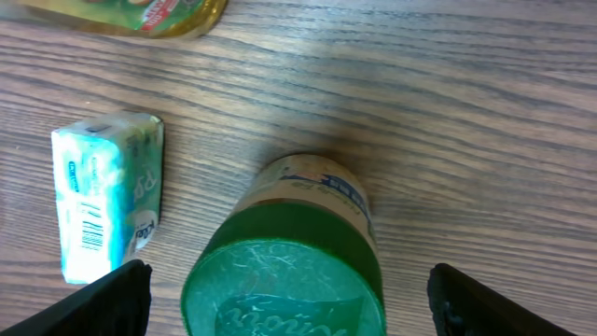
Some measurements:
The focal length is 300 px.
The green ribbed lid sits 0.007 meters from the gripper's fingertips.
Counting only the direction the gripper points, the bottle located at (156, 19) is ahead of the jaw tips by 0.050 meters.
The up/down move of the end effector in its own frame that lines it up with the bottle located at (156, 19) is 0.075 meters up.
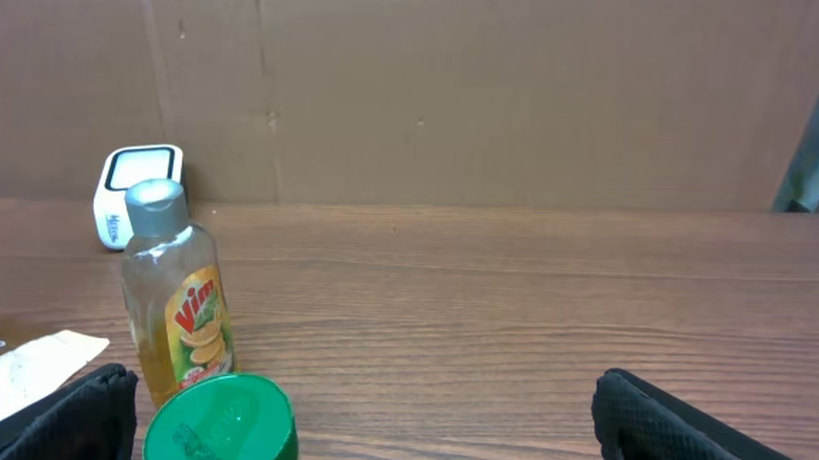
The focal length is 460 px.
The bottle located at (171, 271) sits 0.203 meters from the gripper's fingertips.
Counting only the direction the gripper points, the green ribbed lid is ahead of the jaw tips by 0.076 meters.
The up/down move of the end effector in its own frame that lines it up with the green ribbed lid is 0.101 meters down.
